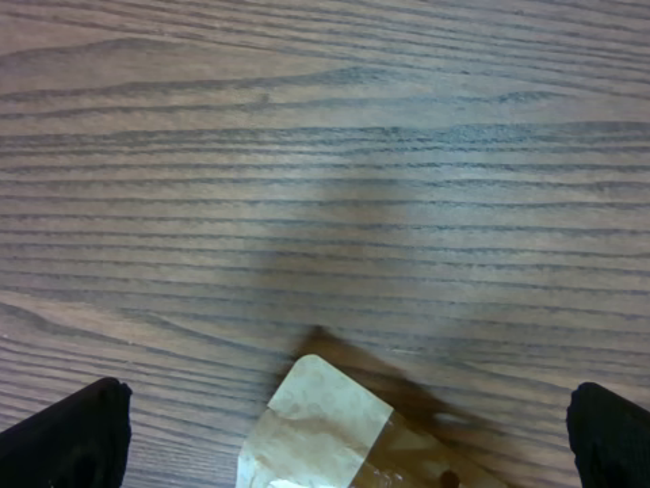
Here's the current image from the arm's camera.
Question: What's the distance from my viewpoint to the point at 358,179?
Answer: 18.7 cm

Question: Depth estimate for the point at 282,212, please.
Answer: 19.2 cm

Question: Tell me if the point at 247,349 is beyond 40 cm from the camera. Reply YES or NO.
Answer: NO

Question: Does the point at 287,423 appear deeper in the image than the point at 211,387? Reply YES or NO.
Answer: NO

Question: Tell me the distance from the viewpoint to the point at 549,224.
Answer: 17.9 cm

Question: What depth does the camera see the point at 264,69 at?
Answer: 18.9 cm

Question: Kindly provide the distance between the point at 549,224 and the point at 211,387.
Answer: 16.4 cm

